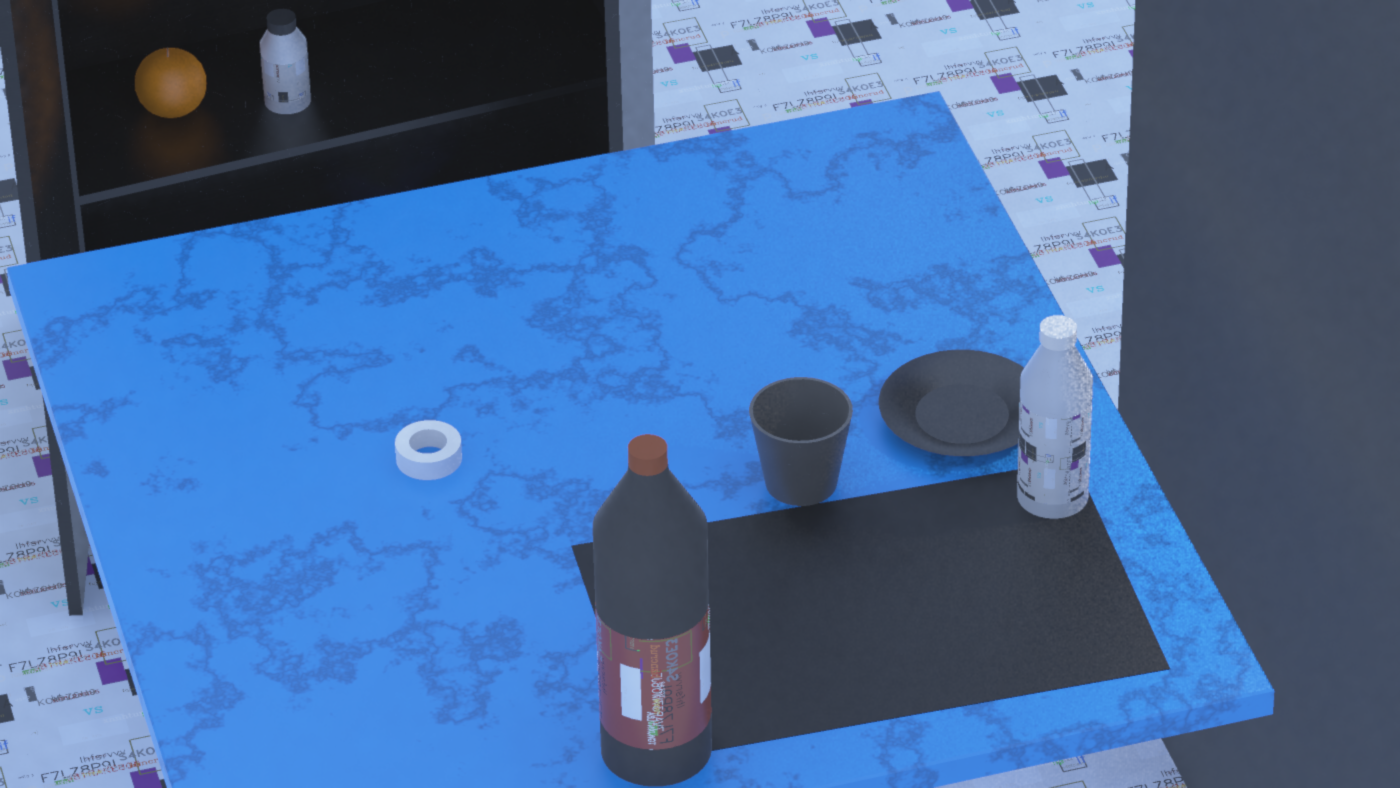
### Camera-to-point (602,513) range? Round it.
From the lens, point (602,513) is about 4.1 m away.

### Give the depth of point (682,687) relative to the camera. Round it.
Point (682,687) has a depth from the camera of 4.2 m.

### Figure out whether the plate @ (954,402) or point (27,631) is nearer the camera.
For point (27,631) versus the plate @ (954,402), closer to the camera is the plate @ (954,402).

### Distance of the bottle @ (1055,424) from the lens? Round it.
From where the picture was taken, the bottle @ (1055,424) is about 4.4 m away.

### What's the range from the camera to point (915,387)? Round it.
The distance between the lens and point (915,387) is 4.6 m.

